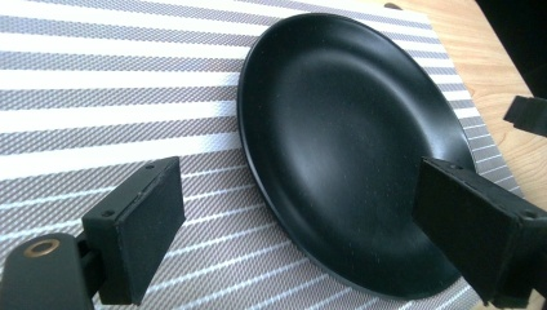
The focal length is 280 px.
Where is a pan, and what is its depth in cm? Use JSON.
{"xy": [346, 113], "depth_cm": 21.7}
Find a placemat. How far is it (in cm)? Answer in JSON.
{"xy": [120, 67], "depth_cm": 15.8}
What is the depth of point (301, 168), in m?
0.184
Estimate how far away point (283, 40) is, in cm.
19.3
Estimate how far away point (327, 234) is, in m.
0.167
